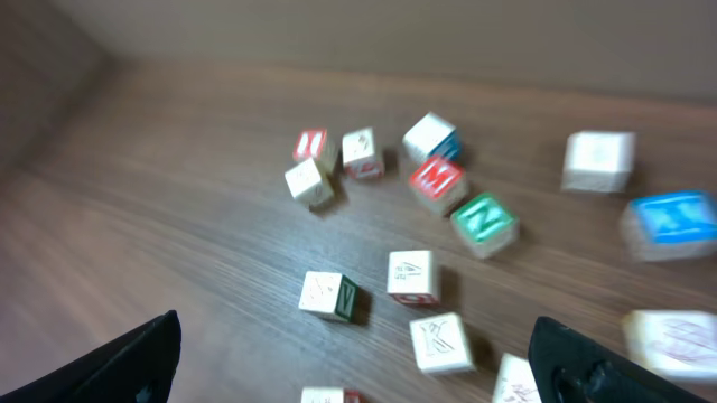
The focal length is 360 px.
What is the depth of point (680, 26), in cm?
22.3
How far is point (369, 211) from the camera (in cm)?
31.8
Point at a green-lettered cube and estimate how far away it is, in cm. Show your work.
Location: (484, 222)
Edges: (469, 201), (503, 247)
Size in pixels = √((503 - 469)² + (247 - 201)²) = 57 px
Real size ≈ 4.0 cm
Depth = focal length · real size / size in pixels = 360 · 4.0 / 57 = 25.3 cm
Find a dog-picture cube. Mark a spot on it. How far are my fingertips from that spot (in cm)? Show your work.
Where the fingertips would meet: pixel (354, 334), depth ≈ 9.5 cm
Dog-picture cube: pixel (327, 301), depth ≈ 25.9 cm
Forward = object depth - fingertip depth = 25.9 - 9.5 = 16.4 cm
Right of the fingertips ≈ -1.9 cm
Down from the fingertips ≈ 3.7 cm
Total distance = √(forward² + right² + down²) = √(16.4² + (-1.9)² + 3.7²) = 16.9 cm
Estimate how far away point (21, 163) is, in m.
0.646
